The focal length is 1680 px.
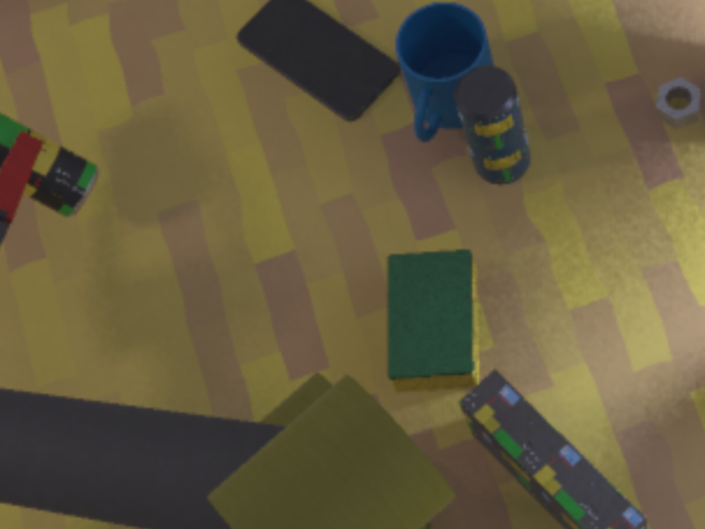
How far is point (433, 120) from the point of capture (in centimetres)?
153.7

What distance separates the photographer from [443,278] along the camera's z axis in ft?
4.79

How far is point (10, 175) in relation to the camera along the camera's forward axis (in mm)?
1460

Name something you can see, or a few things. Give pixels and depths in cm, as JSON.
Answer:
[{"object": "phone", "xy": [317, 54], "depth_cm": 161.0}, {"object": "mug", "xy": [438, 54], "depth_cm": 158.5}]

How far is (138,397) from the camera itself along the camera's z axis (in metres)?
1.52

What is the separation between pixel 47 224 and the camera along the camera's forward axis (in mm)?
1601

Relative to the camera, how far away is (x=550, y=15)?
1588 millimetres
